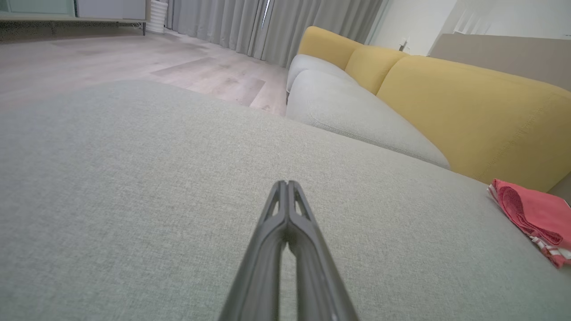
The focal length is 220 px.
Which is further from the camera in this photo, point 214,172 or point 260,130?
point 260,130

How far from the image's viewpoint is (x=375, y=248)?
0.731 ft

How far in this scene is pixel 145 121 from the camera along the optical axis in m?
0.29

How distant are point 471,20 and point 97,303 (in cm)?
228.0

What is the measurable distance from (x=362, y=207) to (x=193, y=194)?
0.628ft

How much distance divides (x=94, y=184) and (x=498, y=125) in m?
0.98

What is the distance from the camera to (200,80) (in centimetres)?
167.2

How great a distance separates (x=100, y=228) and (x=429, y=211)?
14.61 inches

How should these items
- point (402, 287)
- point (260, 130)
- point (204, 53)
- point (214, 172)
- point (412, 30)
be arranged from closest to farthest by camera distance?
1. point (402, 287)
2. point (214, 172)
3. point (260, 130)
4. point (412, 30)
5. point (204, 53)

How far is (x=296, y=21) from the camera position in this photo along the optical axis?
3164 mm

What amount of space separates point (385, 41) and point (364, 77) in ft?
3.48

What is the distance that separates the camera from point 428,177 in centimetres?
41.0

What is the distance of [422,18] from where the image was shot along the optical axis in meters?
1.86

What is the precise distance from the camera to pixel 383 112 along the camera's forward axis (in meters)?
0.93

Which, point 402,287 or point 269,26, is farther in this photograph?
point 269,26

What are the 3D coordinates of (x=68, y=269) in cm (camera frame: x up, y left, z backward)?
(-6.6, 14.3, -13.6)

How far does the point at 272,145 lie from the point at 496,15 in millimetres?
2104

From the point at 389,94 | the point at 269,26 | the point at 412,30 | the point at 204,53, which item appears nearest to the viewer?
the point at 389,94

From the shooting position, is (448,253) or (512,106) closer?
(448,253)

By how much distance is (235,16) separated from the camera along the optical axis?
10.335ft

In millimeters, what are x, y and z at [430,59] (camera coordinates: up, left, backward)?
(613, -806, -1184)

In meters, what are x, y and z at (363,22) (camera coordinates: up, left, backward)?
(2.161, -1.147, -3.129)

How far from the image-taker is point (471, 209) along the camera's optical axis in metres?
0.35
